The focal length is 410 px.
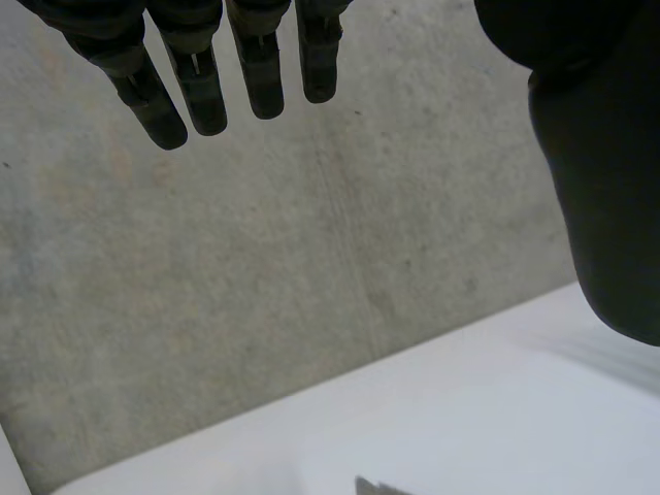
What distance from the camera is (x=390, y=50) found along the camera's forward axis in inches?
26.92

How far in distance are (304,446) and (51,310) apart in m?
0.414

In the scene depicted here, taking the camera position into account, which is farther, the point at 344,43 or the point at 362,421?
the point at 344,43

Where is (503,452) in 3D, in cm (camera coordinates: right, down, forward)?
(18.6, 21.7, 43.3)

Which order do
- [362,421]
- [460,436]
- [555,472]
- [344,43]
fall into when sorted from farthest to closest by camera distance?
[344,43] → [362,421] → [460,436] → [555,472]

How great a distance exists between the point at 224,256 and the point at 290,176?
16.6 cm

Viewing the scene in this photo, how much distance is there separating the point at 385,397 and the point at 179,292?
35.2 cm

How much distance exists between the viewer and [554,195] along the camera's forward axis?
2.613 ft

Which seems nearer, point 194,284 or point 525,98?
point 194,284

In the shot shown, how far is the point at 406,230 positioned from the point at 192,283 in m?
0.372

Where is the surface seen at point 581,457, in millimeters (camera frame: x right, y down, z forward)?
(251, 208, 403)

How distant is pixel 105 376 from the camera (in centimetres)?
61.2

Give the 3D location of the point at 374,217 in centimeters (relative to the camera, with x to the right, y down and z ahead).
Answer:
(7.6, -5.9, 70.2)

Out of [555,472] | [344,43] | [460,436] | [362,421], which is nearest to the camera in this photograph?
[555,472]

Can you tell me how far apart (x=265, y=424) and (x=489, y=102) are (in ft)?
2.223

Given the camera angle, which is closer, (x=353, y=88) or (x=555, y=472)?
(x=555, y=472)

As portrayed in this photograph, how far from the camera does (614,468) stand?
15.02 inches

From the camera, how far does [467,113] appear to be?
0.732 meters

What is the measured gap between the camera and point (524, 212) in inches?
30.73

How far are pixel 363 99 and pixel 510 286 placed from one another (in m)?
0.451

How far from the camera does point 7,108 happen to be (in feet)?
1.809

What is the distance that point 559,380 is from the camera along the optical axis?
0.534 metres

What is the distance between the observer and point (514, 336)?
0.676 metres
